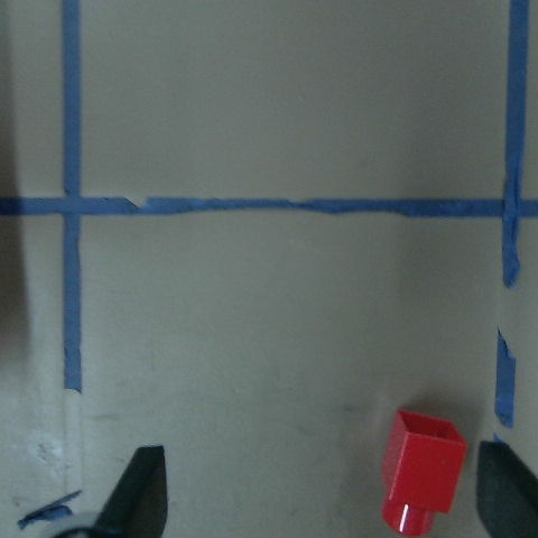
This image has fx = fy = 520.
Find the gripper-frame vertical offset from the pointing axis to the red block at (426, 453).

42 mm down

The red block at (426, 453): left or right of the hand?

right

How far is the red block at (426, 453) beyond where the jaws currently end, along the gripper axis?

90 mm

